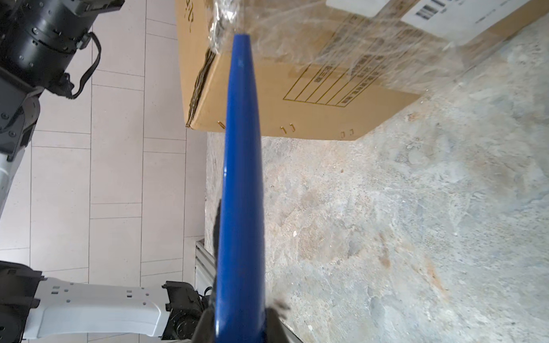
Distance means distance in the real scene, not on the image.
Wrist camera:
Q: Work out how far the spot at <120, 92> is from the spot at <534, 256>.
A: The 3D distance between the spot at <120, 92> and the spot at <534, 256> comes to 0.799 m.
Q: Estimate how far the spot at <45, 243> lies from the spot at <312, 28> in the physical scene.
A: The actual distance between the spot at <312, 28> and the spot at <45, 243> is close to 0.789 m.
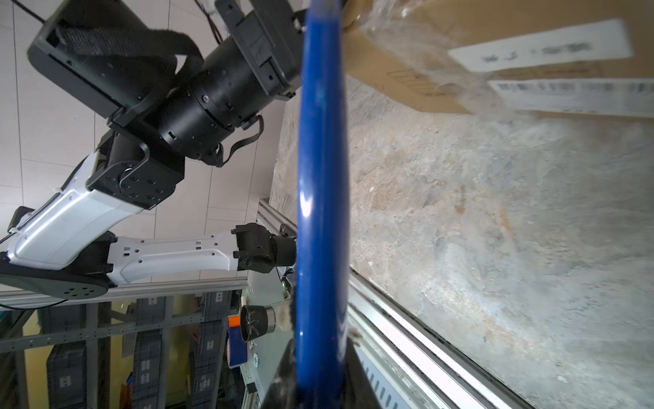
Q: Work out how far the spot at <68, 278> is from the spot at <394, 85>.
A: The 3D distance between the spot at <68, 278> and the spot at <394, 85> comes to 0.458 m.
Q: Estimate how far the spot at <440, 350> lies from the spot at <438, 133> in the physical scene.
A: The actual distance between the spot at <438, 133> and the spot at <440, 350> is close to 0.241 m.
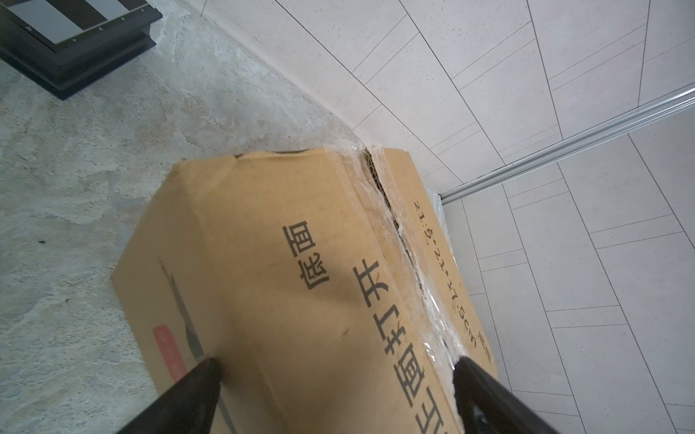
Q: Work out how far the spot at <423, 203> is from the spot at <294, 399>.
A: The 3D distance between the spot at <423, 203> and the spot at <294, 399> comes to 0.179 m.
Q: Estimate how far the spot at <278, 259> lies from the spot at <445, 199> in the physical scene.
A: The actual distance between the spot at <445, 199> and the spot at <278, 259> is close to 0.887 m.
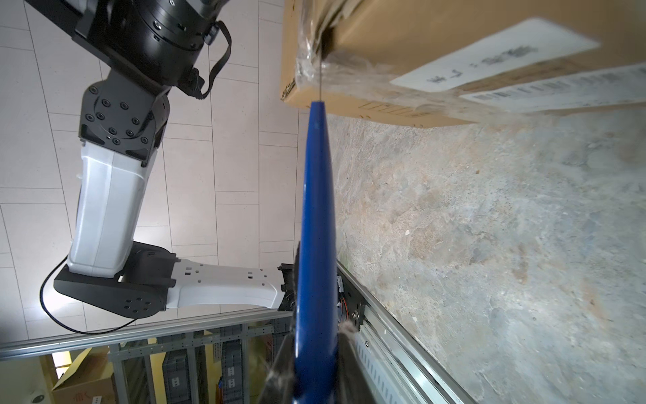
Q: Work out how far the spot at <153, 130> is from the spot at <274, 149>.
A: The 3D distance between the spot at <153, 130> and the spot at <274, 149> comes to 0.490 m.
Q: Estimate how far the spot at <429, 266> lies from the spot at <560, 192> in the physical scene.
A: The actual distance between the spot at <560, 192> and the spot at <429, 266> is close to 0.145 m.
